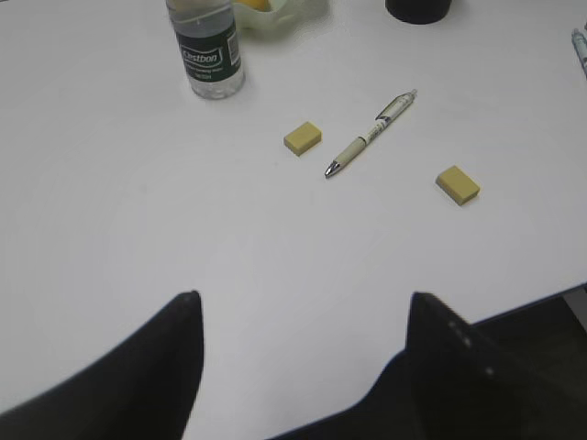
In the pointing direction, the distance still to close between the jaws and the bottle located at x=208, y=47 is 0.347 metres.
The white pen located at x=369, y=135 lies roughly 0.342 metres from the fingertips.
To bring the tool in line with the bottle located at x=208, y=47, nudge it left.
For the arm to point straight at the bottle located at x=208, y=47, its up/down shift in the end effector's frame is 0.056 metres up.
